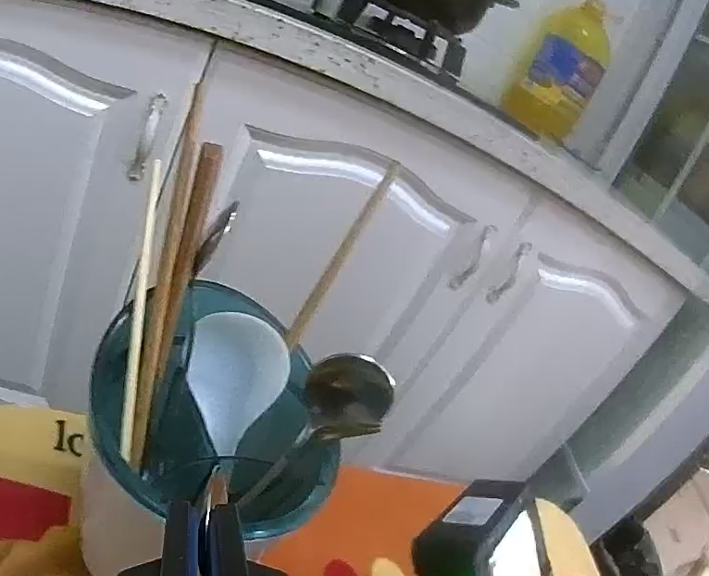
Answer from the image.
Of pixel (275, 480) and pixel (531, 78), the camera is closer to pixel (275, 480).
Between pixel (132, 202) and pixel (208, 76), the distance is 17.5 cm.
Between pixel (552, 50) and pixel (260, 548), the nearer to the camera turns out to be pixel (260, 548).
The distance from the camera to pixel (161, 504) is 19.2 cm.
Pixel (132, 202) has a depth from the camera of 62.6 cm.
